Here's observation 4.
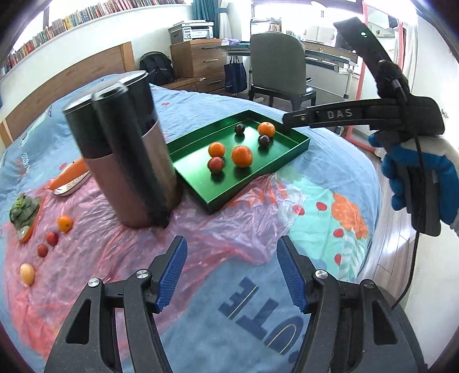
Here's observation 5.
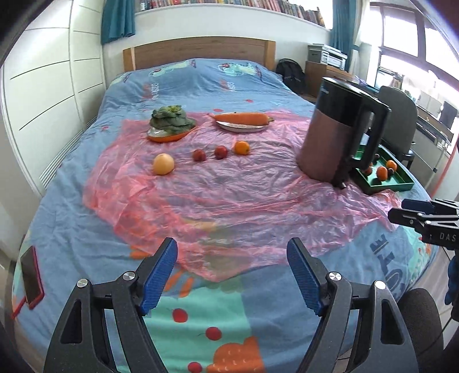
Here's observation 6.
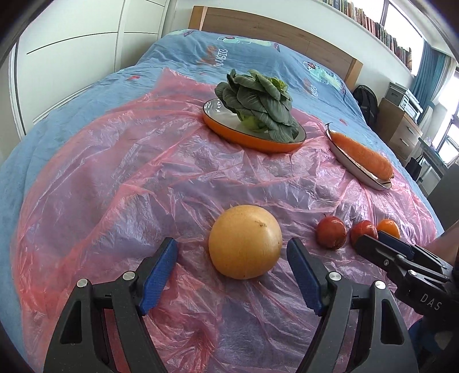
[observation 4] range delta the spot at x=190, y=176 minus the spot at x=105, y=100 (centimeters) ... 26.0
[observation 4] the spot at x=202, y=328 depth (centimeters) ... 17.5
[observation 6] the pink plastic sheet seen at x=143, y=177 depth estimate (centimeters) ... 13.0
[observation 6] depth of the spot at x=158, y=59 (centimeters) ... 60.6
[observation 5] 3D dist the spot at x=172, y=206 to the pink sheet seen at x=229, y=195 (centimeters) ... 10.9
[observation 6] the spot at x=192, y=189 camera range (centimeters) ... 14.0
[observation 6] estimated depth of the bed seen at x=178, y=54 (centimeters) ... 64.1
